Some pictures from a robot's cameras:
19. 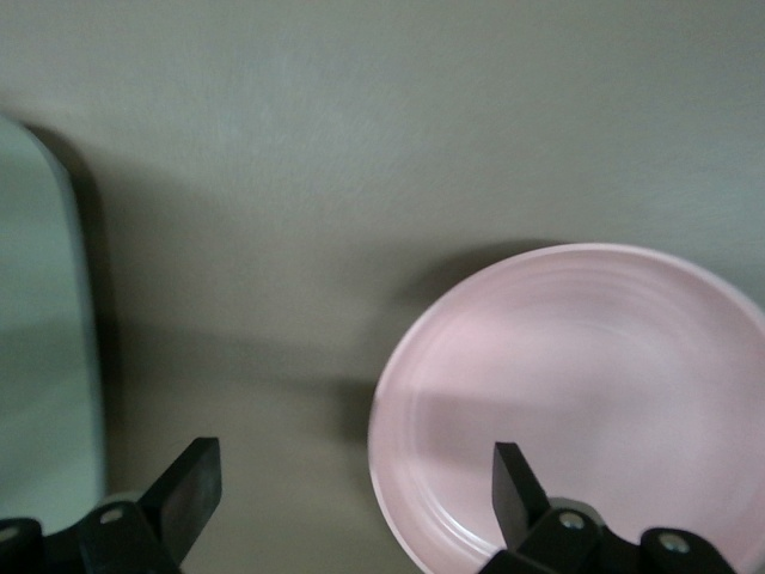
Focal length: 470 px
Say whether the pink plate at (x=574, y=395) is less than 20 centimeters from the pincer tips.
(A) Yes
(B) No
A
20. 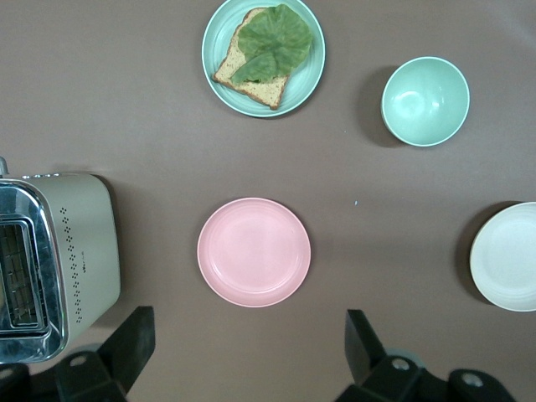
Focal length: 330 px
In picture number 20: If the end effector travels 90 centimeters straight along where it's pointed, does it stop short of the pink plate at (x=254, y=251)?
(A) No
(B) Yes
A
